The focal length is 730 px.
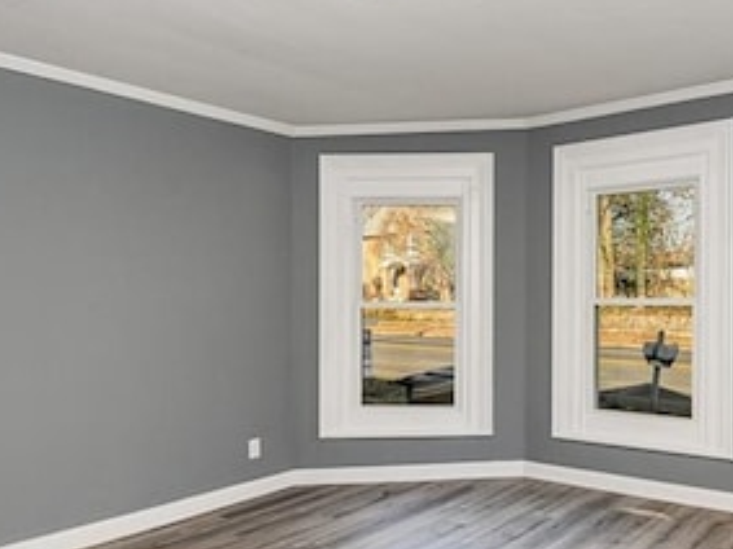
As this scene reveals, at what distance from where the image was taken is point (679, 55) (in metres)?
3.52

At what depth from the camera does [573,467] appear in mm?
4675

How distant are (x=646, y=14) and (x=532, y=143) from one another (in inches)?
75.9

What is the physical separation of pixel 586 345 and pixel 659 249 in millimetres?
789

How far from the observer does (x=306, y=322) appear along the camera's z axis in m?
5.20

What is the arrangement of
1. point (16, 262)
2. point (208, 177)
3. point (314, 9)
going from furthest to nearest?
point (208, 177)
point (16, 262)
point (314, 9)

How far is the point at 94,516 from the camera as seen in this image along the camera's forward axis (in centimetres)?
415

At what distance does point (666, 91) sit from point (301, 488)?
135 inches

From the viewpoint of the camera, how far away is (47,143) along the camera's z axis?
4.11 meters

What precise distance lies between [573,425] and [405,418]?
1170 millimetres

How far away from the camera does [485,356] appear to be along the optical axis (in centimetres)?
499

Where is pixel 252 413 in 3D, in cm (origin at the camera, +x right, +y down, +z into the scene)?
(-69, 91, 494)

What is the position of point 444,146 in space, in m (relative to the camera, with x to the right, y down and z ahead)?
(0.56, -0.87, 5.05)

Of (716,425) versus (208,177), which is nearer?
(716,425)

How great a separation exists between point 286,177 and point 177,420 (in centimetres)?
175

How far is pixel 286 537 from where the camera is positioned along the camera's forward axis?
157 inches

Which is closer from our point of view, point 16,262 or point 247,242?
point 16,262

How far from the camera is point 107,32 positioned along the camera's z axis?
141 inches

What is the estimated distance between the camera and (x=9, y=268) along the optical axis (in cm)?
395

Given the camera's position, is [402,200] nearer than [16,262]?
No

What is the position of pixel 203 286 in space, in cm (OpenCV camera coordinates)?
(-94, 8, 473)

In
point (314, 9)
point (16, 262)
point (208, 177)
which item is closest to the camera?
point (314, 9)

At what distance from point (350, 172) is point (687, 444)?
284cm
